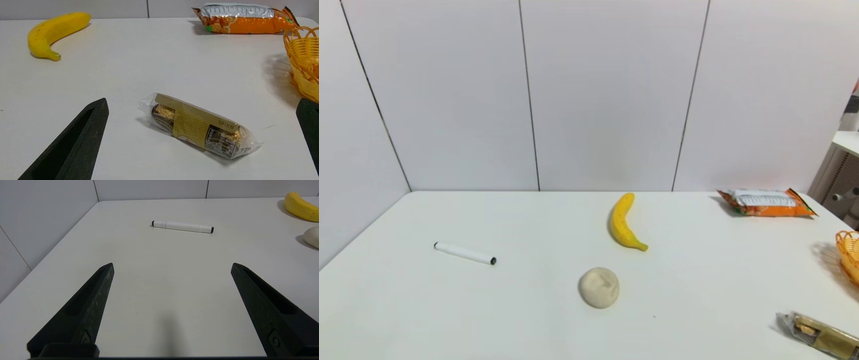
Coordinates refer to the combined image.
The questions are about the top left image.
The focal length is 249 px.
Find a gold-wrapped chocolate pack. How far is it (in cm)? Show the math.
Pixel: (197, 126)
Opposite edges: (193, 144), (207, 110)
Size in pixels = sqrt((207 - 193)^2 + (144 - 110)^2) = 37 px
Real size: about 3.9 cm
Distance = focal length * real size / size in pixels = 249 * 3.9 / 37 = 26.2 cm
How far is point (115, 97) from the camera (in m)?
0.348
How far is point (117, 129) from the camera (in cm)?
29.3
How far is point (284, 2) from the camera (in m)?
0.585
